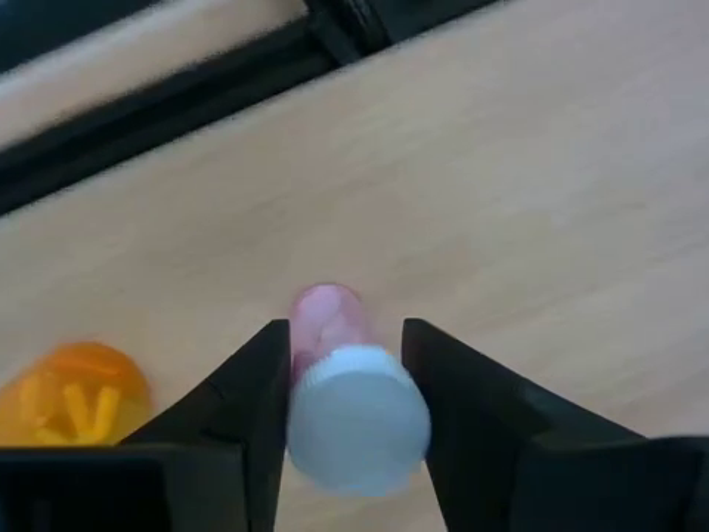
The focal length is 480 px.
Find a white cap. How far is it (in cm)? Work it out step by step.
Position in the image: (359, 413)
Edges: (358, 345), (358, 494)
Apparent size = 494 - 345 = 149 px
Real size ~ 2.7 cm
Distance from the camera = focal length * real size / apparent size = 480 * 2.7 / 149 = 8.7 cm
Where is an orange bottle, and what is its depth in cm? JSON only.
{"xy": [76, 401], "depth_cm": 13.5}
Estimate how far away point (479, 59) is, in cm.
13.2
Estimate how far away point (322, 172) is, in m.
0.135
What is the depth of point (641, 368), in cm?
15.6
